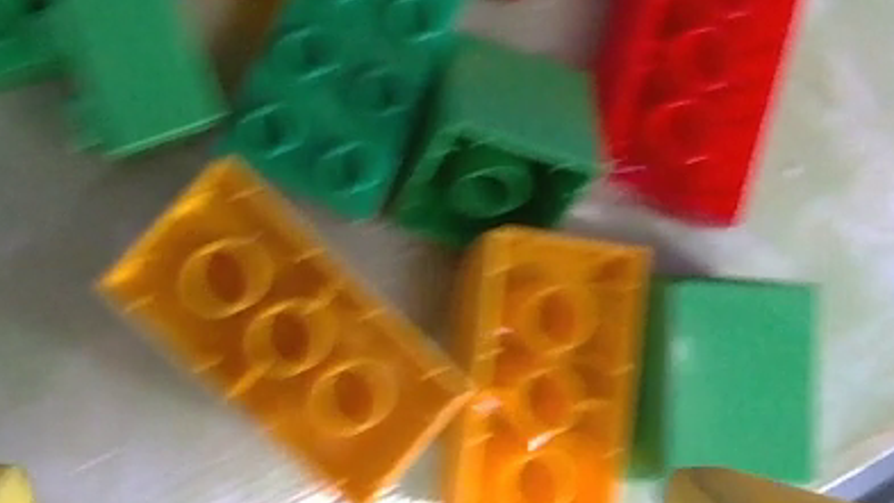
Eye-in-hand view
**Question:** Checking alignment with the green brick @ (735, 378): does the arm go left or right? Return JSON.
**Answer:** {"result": "right"}

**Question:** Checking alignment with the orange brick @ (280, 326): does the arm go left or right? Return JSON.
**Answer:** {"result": "left"}

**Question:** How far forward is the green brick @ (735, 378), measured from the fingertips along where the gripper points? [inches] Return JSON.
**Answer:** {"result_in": 2.4}

